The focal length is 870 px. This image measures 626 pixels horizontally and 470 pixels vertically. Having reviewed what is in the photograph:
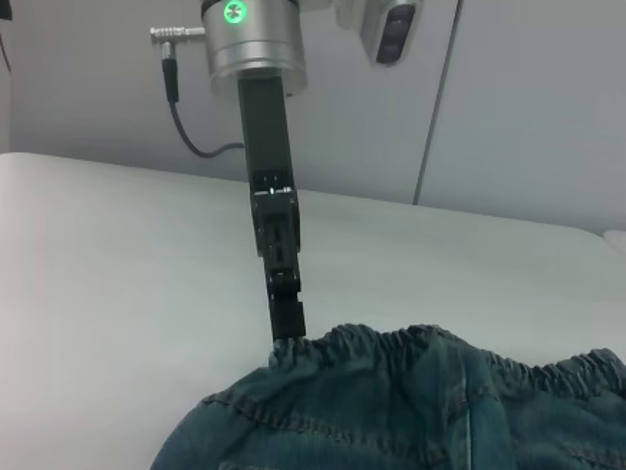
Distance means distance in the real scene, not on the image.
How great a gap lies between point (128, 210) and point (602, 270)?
0.42 meters

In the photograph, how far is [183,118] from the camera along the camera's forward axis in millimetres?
832

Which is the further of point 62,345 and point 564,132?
point 564,132

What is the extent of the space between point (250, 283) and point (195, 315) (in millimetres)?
71

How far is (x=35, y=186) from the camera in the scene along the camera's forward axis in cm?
74.2

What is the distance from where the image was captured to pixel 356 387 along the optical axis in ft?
1.53

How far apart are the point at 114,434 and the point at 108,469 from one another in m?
0.03

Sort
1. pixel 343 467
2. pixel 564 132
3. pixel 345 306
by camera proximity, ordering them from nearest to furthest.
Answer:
pixel 343 467 < pixel 345 306 < pixel 564 132

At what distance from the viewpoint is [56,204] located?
0.71 metres

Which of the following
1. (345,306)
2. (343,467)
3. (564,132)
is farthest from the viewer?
(564,132)

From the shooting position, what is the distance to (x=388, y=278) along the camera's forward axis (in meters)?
0.68

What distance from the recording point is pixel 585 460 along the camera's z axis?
17.64 inches

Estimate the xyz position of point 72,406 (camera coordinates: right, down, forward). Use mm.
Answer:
(-121, 86, 443)

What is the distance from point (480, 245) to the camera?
79.7cm

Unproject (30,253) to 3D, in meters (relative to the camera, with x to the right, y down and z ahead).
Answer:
(-0.193, 0.013, 0.611)

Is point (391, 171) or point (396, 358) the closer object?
point (396, 358)

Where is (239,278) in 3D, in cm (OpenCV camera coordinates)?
(-5.3, 3.1, 63.1)

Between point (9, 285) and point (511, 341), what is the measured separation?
1.104 feet

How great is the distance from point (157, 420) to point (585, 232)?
59.0cm

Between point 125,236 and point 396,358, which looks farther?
point 125,236

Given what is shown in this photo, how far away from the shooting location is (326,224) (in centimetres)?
77.6

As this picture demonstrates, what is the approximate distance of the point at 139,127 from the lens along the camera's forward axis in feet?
2.74

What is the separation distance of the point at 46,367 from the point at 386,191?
48.6cm
